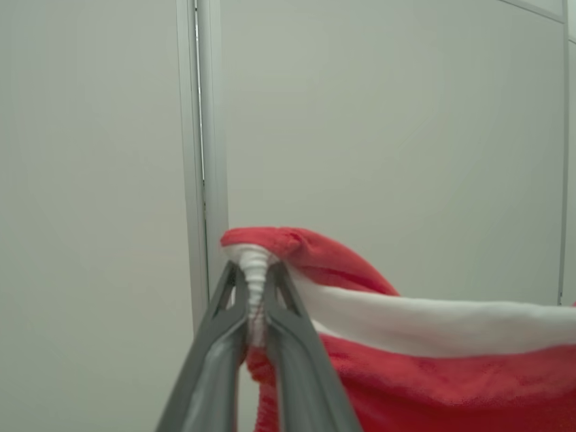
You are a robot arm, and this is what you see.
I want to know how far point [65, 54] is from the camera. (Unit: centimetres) About 46.0 cm.
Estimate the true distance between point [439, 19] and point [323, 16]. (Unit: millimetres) Straight line: 309 mm.
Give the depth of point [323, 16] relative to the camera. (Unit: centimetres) Roughly 64.1 cm from the viewpoint.
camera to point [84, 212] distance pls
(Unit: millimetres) Approximately 467 mm.
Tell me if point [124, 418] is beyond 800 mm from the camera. no
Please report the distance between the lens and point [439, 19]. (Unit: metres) Around 0.780 m.
